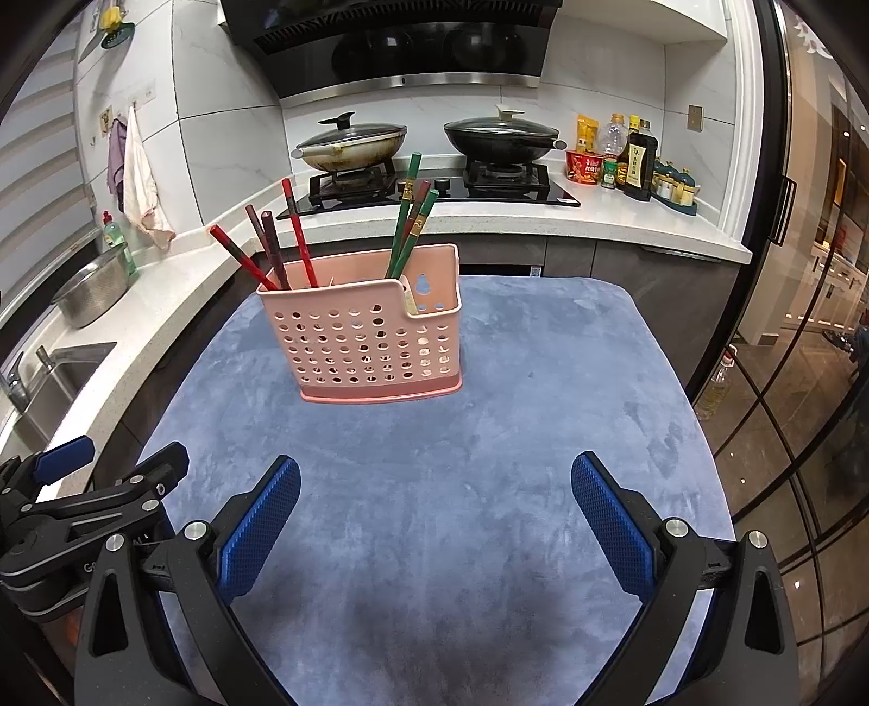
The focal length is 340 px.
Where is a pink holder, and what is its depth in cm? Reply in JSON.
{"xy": [351, 341], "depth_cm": 30.5}
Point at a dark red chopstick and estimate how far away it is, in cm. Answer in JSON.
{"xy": [215, 231], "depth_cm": 21.0}
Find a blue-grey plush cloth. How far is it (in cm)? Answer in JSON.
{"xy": [435, 567], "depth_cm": 23.3}
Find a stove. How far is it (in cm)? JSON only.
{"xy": [378, 184], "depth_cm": 82.8}
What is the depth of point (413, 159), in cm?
21.6
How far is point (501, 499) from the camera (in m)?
0.273
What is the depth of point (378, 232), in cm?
66.1
